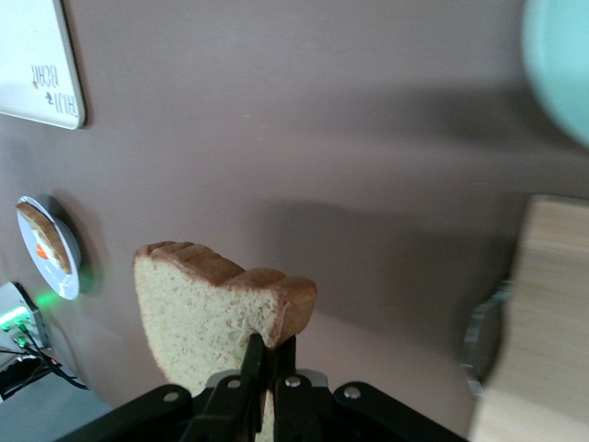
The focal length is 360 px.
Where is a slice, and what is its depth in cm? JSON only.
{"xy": [50, 244], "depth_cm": 62.6}
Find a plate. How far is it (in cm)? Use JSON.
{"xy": [64, 283], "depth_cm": 69.5}
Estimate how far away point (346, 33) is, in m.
0.257
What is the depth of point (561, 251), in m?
0.215
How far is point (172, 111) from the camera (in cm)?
39.3
